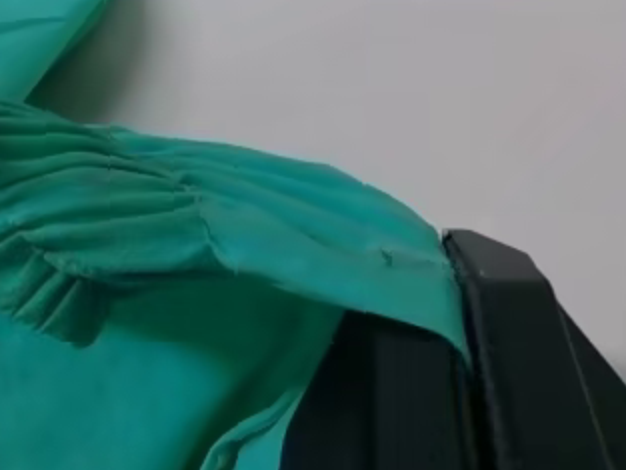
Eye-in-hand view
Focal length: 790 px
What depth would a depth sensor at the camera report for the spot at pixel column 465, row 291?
7.4 centimetres or so.
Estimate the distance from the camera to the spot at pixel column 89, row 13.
Close to 29.8 centimetres.
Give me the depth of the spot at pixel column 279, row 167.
9.7 centimetres.
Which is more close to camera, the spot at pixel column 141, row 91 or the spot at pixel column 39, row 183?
The closer one is the spot at pixel column 39, row 183.
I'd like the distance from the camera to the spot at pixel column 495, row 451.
I'd say 6.2 centimetres.
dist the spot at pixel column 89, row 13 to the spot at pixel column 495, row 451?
The distance is about 27.4 centimetres.
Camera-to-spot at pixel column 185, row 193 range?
Approximately 8.8 centimetres.
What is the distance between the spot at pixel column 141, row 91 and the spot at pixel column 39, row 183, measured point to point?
Around 21.4 centimetres, point to point.
